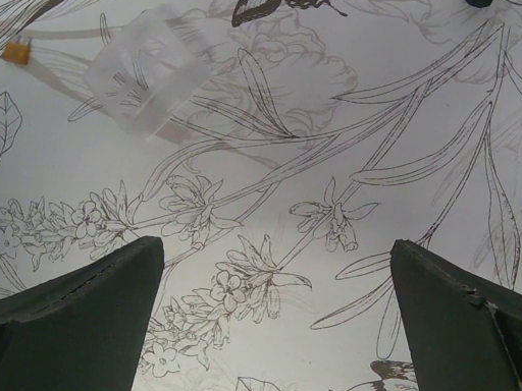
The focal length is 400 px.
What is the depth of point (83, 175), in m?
0.250
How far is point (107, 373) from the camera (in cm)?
10.3
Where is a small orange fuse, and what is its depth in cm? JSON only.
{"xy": [17, 49], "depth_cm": 26.7}
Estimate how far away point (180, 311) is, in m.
0.228
